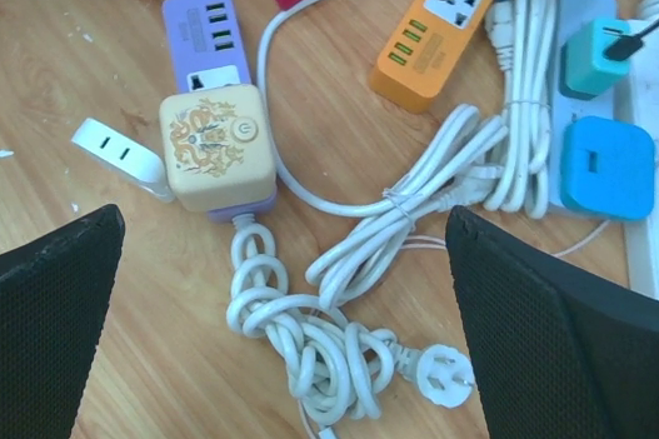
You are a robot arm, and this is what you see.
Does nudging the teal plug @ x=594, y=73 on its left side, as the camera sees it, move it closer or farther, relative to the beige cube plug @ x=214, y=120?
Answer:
farther
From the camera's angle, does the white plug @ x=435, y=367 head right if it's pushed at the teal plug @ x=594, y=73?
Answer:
yes
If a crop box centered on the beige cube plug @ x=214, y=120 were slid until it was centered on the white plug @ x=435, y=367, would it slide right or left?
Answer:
right
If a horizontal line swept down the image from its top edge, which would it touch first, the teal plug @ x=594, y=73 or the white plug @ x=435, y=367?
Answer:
the teal plug
